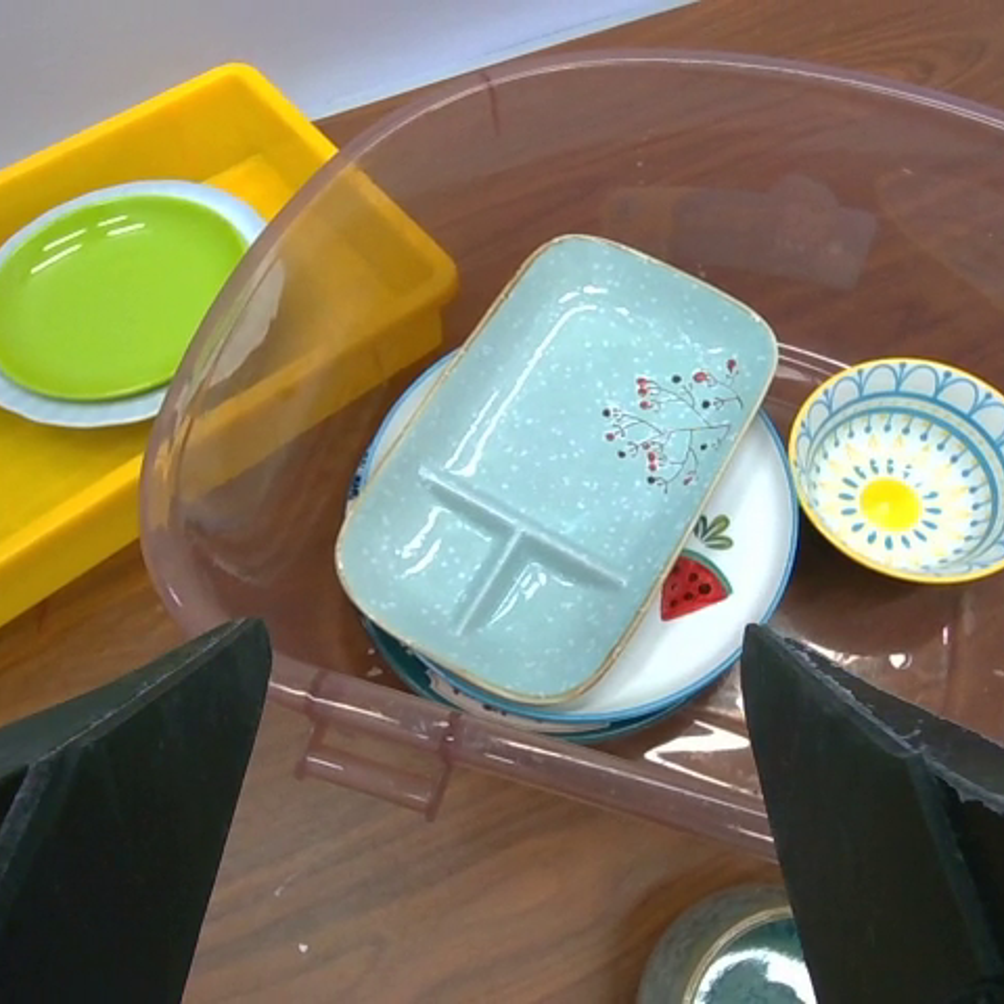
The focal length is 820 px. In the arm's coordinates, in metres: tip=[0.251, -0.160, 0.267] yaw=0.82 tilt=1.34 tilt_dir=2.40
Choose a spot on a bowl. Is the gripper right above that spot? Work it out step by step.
Bowl: pixel (921, 469)
Spot straight below the gripper: (526, 753)
Error right in the image ~ 0.204 m
Error up in the image ~ 0.176 m
Image right, in the arm's axes = (cos(yaw), sin(yaw)) = (cos(0.82), sin(0.82)) = (0.682, 0.731)
Image up, in the arm's axes = (-sin(yaw), cos(yaw)) = (-0.731, 0.682)
Move = error right * image right + error up * image up = 0.204 * (0.682, 0.731) + 0.176 * (-0.731, 0.682) = (0.010, 0.269) m
Goal = tip + move = (0.251, -0.160) + (0.010, 0.269) = (0.261, 0.109) m
Length of the move = sqrt(0.010**2 + 0.269**2) = 0.269 m
Lined up (within 0.02 m)? 0.269 >= 0.02, so no
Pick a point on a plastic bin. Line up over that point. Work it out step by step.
Plastic bin: pixel (890, 218)
Spot straight below the gripper: (526, 753)
Error right in the image ~ 0.176 m
Error up in the image ~ 0.270 m
Image right, in the arm's axes = (cos(yaw), sin(yaw)) = (cos(0.82), sin(0.82)) = (0.682, 0.731)
Image up, in the arm's axes = (-sin(yaw), cos(yaw)) = (-0.731, 0.682)
Move = error right * image right + error up * image up = 0.176 * (0.682, 0.731) + 0.270 * (-0.731, 0.682) = (-0.077, 0.313) m
Goal = tip + move = (0.251, -0.160) + (-0.077, 0.313) = (0.174, 0.153) m
Length of the move = sqrt((-0.077)**2 + 0.313**2) = 0.322 m
Lined up already (within 0.02 m)? 0.322 >= 0.02, so no
